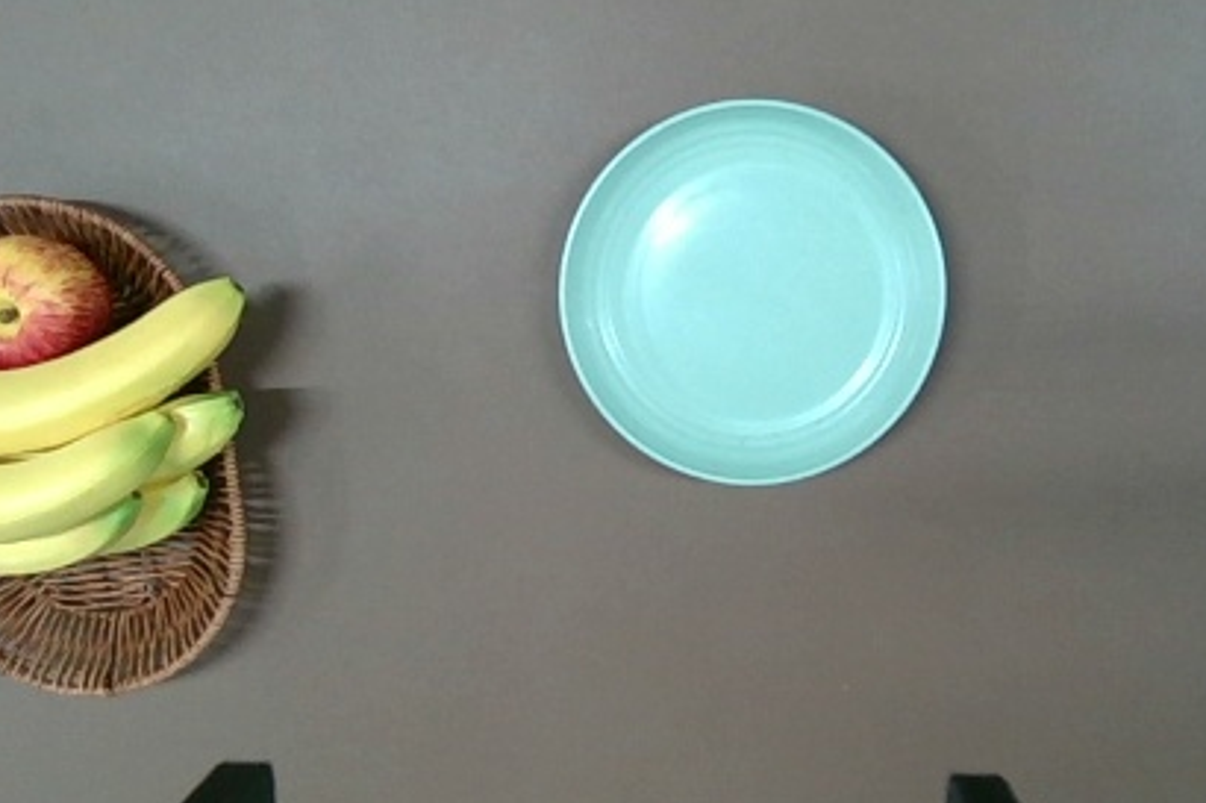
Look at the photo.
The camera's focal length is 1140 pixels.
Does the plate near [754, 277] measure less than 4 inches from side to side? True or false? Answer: False.
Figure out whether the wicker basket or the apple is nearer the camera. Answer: apple
